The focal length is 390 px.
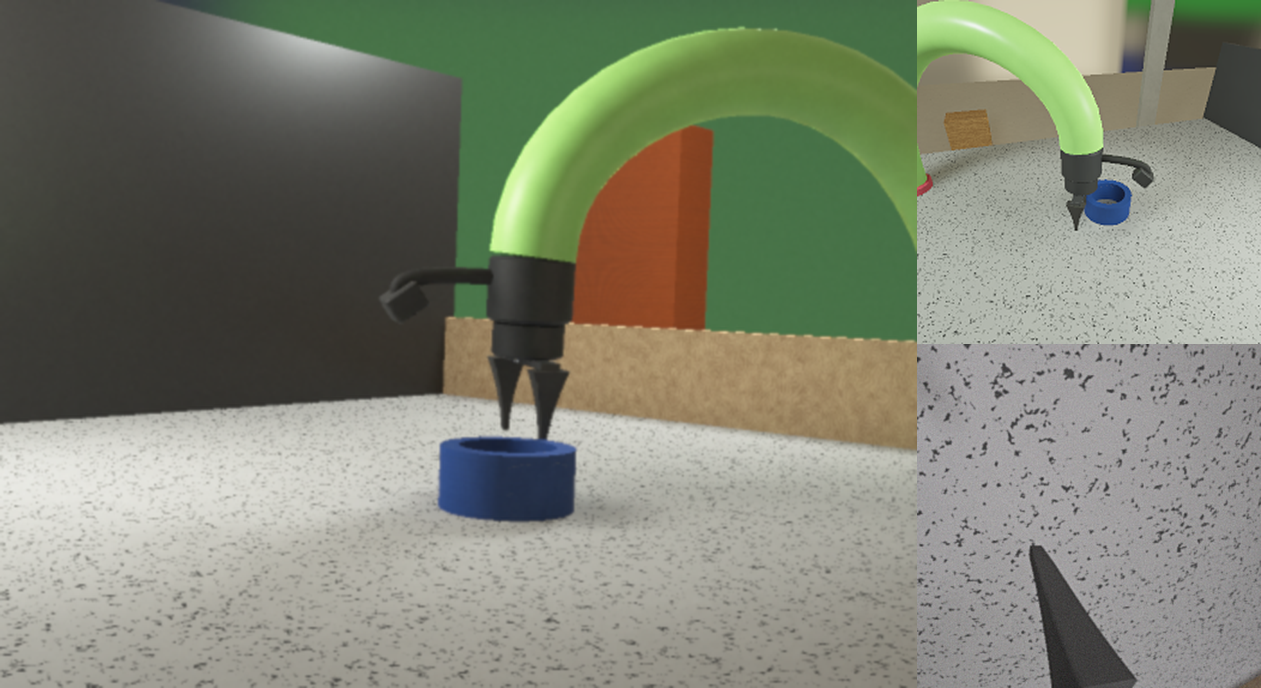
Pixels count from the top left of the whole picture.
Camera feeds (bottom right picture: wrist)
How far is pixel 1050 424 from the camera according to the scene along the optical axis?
16.3 centimetres

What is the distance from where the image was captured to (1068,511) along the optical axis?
0.198 meters

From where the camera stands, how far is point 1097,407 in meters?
0.166

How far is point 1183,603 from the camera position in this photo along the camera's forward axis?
11.95 inches
